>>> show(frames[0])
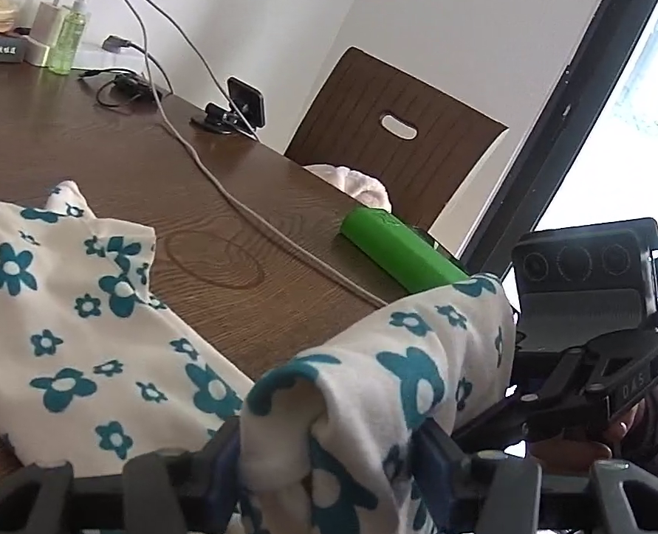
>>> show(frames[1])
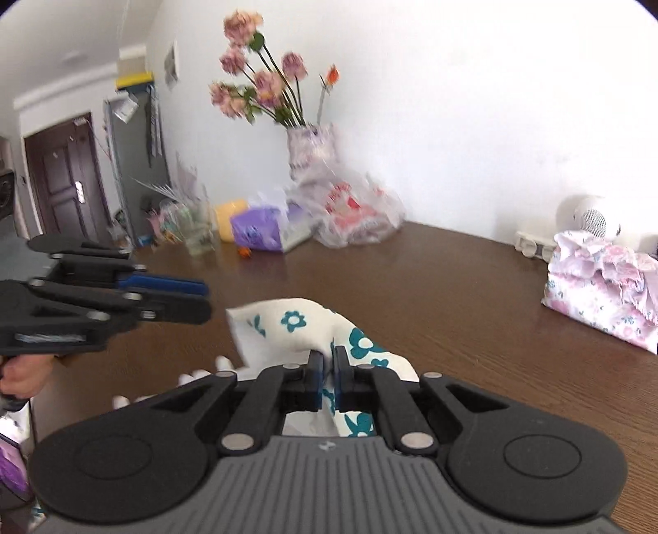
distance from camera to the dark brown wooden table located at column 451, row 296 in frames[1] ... 38.4 centimeters
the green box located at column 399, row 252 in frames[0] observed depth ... 52.3 centimeters
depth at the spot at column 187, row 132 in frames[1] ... 179.9 centimeters
